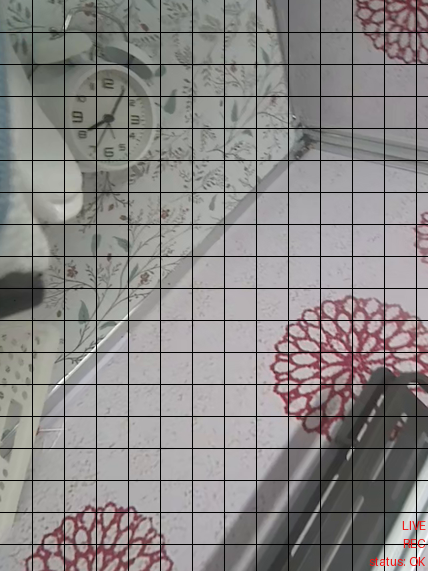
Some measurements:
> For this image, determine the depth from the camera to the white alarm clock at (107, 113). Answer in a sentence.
It's 45.6 cm away.
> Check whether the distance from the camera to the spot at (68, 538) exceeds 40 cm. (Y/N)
Y.
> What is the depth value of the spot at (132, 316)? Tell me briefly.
Maybe 66.4 cm.
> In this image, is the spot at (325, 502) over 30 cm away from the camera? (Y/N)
Y.
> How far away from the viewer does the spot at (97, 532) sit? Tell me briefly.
54.3 cm, roughly.
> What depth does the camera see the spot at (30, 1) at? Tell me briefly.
41.1 cm, roughly.
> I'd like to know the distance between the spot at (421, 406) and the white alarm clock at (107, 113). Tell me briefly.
Close to 42.3 cm.
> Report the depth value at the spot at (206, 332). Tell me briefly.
About 66.1 cm.
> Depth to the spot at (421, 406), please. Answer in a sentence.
It's 44.6 cm away.
